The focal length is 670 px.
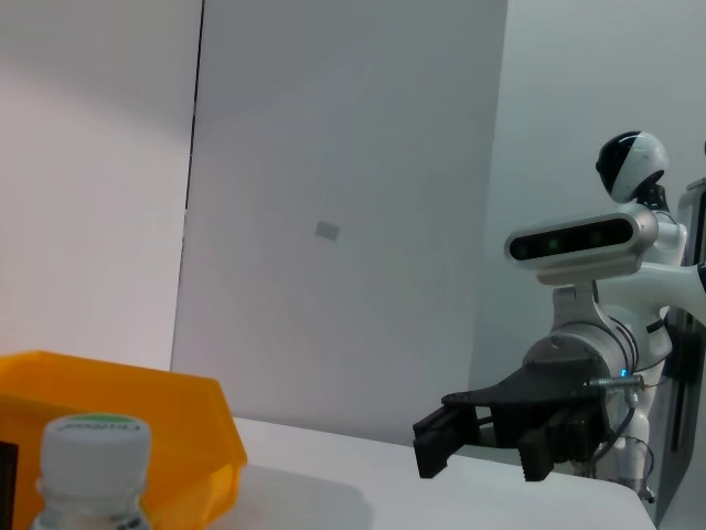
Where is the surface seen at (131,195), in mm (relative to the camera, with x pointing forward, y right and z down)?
(766, -242, -81)

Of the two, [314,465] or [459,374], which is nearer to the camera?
[314,465]

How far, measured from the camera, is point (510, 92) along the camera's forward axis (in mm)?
2447

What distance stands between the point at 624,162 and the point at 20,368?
175.3 centimetres

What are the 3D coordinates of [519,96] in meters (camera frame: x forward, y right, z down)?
(2.444, 0.628, -0.619)

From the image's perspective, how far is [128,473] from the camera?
0.20 metres

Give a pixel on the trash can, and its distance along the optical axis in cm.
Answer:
(190, 424), 54.9 cm

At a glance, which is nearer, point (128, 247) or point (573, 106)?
point (128, 247)

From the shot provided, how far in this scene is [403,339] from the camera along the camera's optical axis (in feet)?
2.83

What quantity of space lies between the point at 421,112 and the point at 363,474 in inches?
17.52

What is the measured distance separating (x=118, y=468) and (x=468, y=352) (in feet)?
2.27

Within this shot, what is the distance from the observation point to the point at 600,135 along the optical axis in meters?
2.41

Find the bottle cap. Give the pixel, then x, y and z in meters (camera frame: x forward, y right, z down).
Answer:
(94, 448), at (0.198, -0.073, 0.053)

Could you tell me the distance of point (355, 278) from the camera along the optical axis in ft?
2.84

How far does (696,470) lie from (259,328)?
152.7cm

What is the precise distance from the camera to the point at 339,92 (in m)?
0.86

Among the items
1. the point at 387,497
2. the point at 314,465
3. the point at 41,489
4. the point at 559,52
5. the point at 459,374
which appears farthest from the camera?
the point at 559,52

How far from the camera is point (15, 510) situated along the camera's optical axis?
1.488 feet

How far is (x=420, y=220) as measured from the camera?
85.6cm
